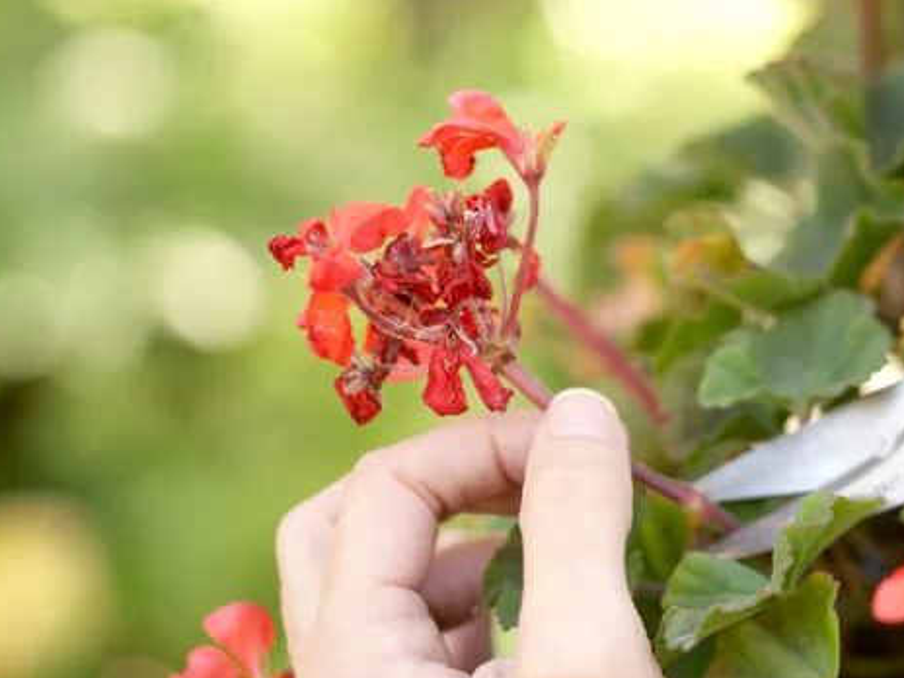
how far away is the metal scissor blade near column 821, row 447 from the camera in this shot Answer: about 48.5 centimetres
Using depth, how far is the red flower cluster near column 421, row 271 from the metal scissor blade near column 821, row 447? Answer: about 10.3 centimetres
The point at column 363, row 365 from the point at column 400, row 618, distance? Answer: about 5.1 centimetres
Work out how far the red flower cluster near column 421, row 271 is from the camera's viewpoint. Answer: about 43.3 centimetres
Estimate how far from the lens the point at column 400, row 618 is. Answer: about 44.3 centimetres
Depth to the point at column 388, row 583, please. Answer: about 45.0 centimetres
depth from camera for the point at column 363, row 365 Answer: about 43.5 centimetres
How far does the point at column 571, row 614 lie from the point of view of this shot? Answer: about 41.5 centimetres
